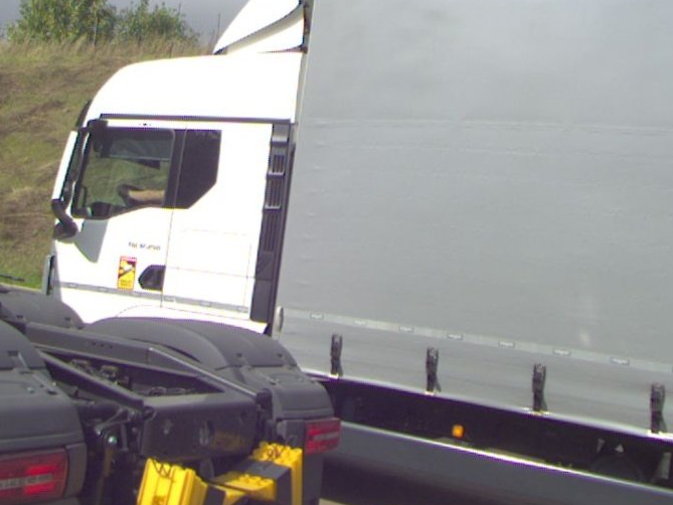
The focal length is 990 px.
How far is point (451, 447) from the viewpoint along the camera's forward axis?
379cm

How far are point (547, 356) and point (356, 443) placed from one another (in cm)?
235

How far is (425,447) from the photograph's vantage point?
345 cm

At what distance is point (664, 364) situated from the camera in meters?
5.54

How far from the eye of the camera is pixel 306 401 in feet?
12.6

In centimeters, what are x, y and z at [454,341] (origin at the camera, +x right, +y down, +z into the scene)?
(70, 52, 608)

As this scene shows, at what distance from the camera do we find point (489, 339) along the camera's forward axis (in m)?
6.25

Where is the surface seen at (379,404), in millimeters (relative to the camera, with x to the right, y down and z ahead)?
(155, 558, 3778)

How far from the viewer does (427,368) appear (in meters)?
4.49

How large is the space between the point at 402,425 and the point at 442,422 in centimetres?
32

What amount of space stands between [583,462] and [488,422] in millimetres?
1792

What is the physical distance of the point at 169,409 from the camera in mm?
2391

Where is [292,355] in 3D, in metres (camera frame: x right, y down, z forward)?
(-0.19, 0.42, 4.14)

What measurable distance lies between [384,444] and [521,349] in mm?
2456

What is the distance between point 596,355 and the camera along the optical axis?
569 centimetres

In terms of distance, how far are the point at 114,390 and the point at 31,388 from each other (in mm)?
242

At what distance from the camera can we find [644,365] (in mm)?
5579
